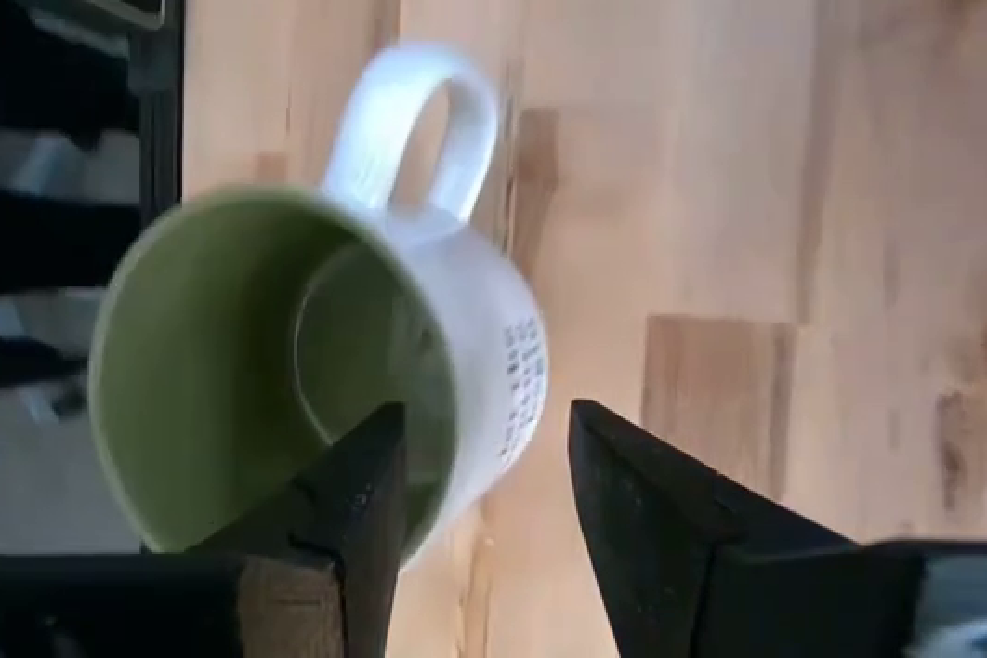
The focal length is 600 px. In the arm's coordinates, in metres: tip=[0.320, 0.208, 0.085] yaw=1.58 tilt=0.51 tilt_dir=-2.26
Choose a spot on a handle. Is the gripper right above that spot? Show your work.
Handle: pixel (411, 69)
Going straight down, the gripper lands at: (579, 372)
Gap right in the picture ≈ -0.022 m
Gap up in the picture ≈ 0.071 m
Picture right, in the arm's axes = (cos(yaw), sin(yaw)) = (cos(1.58), sin(1.58)) = (-0.009, 1.000)
Picture up, in the arm's axes = (-sin(yaw), cos(yaw)) = (-1.000, -0.009)
Move = gap right * picture right + gap up * picture up = -0.022 * (-0.009, 1.000) + 0.071 * (-1.000, -0.009) = (-0.071, -0.023) m
Goal = tip + move = (0.320, 0.208) + (-0.071, -0.023) = (0.249, 0.185) m
Length of the move = sqrt((-0.071)^2 + (-0.023)^2) = 0.075 m
Lined up (within 0.02 m)? 0.075 >= 0.02, so no
